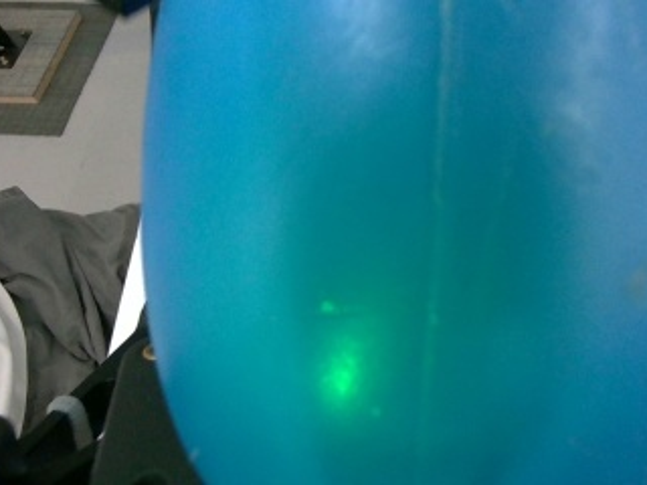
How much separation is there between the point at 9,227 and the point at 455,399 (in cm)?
39.9

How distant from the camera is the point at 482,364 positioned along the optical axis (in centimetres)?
4.7

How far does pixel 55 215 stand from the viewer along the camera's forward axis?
0.39 metres

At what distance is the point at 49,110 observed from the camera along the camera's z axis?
1294 mm

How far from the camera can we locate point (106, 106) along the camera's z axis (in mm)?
1296

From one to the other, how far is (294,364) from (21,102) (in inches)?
63.10

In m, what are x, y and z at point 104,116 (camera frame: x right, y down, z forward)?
(-0.631, -0.364, 1.278)

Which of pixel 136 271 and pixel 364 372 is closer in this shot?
pixel 364 372

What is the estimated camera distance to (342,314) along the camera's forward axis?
4.7 cm

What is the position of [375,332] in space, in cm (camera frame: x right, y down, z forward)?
(0.6, 1.0, 4.7)

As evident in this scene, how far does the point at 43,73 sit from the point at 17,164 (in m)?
0.34

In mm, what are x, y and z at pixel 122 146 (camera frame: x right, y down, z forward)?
(-552, -264, 1221)

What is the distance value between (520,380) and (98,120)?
1.44 m

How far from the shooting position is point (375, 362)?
4.7 centimetres

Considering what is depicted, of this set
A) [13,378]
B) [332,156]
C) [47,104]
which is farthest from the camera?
[47,104]

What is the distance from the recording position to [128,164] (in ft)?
3.90

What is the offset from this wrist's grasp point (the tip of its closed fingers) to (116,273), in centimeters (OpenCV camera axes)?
(-18.3, 1.7, 25.3)

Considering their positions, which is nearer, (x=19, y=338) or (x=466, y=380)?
(x=466, y=380)

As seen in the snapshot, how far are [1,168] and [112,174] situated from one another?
0.31m

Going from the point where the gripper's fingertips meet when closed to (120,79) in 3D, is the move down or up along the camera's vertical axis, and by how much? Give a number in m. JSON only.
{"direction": "up", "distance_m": 0.503}

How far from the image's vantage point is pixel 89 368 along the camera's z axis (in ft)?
1.16

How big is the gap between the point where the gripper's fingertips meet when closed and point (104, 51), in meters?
1.61

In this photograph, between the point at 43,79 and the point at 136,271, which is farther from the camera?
the point at 43,79

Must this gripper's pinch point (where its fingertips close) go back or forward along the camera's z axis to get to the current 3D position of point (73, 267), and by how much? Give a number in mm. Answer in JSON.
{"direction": "forward", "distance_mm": 254}

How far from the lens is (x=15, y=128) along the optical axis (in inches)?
49.78

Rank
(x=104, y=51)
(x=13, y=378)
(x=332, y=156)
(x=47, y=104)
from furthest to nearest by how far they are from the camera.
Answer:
(x=104, y=51) → (x=47, y=104) → (x=13, y=378) → (x=332, y=156)
